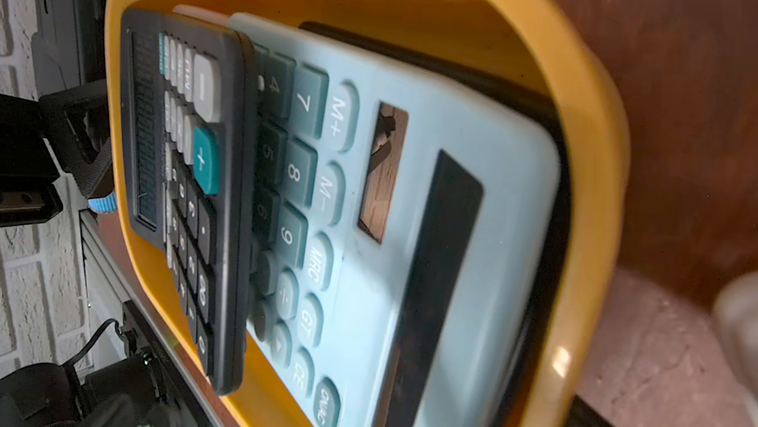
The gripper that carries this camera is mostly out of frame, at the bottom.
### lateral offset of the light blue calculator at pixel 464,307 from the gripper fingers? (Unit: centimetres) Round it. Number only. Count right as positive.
+2

